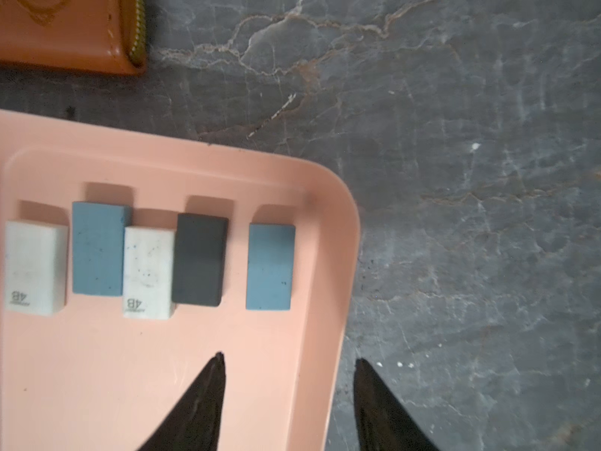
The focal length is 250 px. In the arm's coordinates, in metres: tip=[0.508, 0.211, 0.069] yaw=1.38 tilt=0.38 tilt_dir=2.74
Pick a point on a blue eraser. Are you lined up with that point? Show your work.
Blue eraser: at (269, 267)
Where the gripper would land: (287, 314)
Gap right in the image ≈ -0.009 m
Gap up in the image ≈ 0.025 m
Image right, in the arm's axes = (cos(yaw), sin(yaw)) = (cos(1.38), sin(1.38)) = (0.190, 0.982)
Image up, in the arm's axes = (-sin(yaw), cos(yaw)) = (-0.982, 0.190)
Move = gap right * image right + gap up * image up = -0.009 * (0.190, 0.982) + 0.025 * (-0.982, 0.190) = (-0.026, -0.004) m
New position = tip + move = (0.508, 0.211) + (-0.026, -0.004) = (0.482, 0.207) m
Length of the move = sqrt((-0.026)^2 + (-0.004)^2) = 0.026 m
Lined up (within 0.02 m)? 0.026 >= 0.02, so no
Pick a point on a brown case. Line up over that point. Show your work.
Brown case: at (42, 34)
Where the gripper would land: (287, 314)
Gap right in the image ≈ -0.101 m
Gap up in the image ≈ 0.121 m
Image right, in the arm's axes = (cos(yaw), sin(yaw)) = (cos(1.38), sin(1.38)) = (0.190, 0.982)
Image up, in the arm's axes = (-sin(yaw), cos(yaw)) = (-0.982, 0.190)
Move = gap right * image right + gap up * image up = -0.101 * (0.190, 0.982) + 0.121 * (-0.982, 0.190) = (-0.138, -0.076) m
New position = tip + move = (0.508, 0.211) + (-0.138, -0.076) = (0.370, 0.135) m
Length of the move = sqrt((-0.138)^2 + (-0.076)^2) = 0.158 m
Lined up to begin with (within 0.02 m)? 0.158 >= 0.02, so no
